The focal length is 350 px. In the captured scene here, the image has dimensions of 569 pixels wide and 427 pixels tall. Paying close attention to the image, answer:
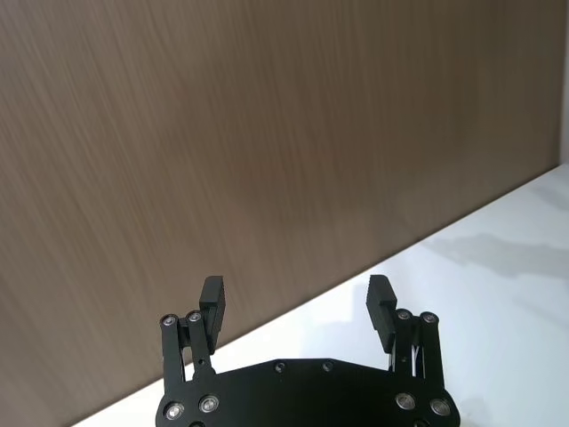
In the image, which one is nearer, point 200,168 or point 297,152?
point 200,168

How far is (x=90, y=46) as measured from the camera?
29.8cm

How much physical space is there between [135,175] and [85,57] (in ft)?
0.358

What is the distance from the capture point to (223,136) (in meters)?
0.369

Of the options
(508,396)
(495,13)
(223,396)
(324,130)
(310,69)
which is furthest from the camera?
(495,13)

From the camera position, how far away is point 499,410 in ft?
0.916

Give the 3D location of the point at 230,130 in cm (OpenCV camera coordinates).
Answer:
(-5.6, -9.0, 37.1)

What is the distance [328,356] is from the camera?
0.374m

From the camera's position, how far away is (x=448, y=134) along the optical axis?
52.1cm

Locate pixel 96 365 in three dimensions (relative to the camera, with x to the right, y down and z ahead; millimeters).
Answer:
(-198, 158, 366)

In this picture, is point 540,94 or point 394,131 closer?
point 394,131

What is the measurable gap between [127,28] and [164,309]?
0.281 meters

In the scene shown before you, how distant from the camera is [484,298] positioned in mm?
399

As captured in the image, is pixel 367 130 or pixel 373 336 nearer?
pixel 373 336

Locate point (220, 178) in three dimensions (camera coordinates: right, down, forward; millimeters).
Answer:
(-69, -40, 379)

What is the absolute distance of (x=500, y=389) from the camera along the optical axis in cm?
29.5

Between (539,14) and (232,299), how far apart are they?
0.632m

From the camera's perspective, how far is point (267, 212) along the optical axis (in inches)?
16.30

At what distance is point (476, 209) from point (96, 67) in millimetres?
585

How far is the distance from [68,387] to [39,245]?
155mm

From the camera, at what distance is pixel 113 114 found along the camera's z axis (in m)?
0.318

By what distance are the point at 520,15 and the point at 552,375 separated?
1.682 feet

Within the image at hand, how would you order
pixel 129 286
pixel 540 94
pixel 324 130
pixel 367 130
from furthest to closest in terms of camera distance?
pixel 540 94 > pixel 367 130 > pixel 324 130 > pixel 129 286
